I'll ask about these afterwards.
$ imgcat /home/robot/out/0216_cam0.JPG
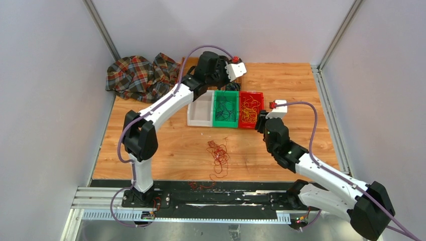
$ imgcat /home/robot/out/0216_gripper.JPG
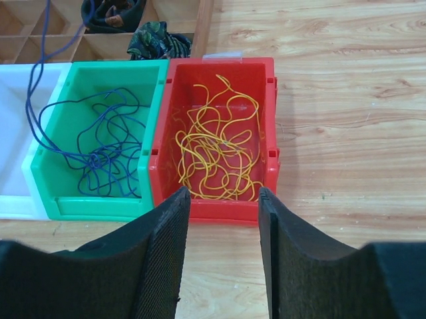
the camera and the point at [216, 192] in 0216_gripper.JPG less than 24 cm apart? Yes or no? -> No.
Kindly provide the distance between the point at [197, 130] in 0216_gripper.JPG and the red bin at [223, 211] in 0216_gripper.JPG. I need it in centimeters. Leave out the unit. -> 10.6
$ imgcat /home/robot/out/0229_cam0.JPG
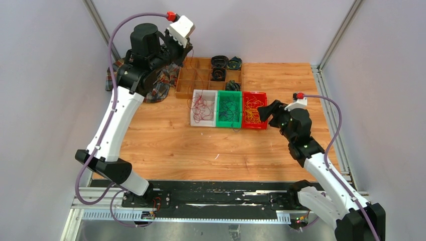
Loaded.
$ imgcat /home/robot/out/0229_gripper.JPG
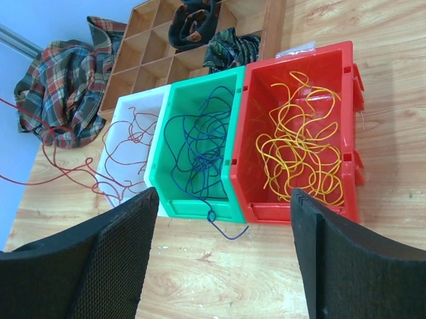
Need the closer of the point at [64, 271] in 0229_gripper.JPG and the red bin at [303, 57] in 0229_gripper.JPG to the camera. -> point at [64, 271] in 0229_gripper.JPG
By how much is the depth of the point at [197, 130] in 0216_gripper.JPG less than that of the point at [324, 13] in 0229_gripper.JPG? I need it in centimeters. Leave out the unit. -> 5.5
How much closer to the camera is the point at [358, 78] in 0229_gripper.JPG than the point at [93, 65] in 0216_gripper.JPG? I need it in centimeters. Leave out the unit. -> 7.4
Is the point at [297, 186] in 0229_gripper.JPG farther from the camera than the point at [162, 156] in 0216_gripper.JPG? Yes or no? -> Yes.
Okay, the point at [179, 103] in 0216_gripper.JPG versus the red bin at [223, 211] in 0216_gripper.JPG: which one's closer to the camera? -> red bin at [223, 211] in 0216_gripper.JPG
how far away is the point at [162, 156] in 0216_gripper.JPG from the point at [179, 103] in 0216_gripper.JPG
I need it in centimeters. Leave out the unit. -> 8.3
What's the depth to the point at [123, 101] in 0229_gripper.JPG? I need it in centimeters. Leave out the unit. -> 47.3
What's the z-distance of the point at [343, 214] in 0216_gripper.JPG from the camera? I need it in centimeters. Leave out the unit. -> 30.3
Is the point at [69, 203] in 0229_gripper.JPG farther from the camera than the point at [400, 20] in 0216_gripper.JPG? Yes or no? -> Yes.
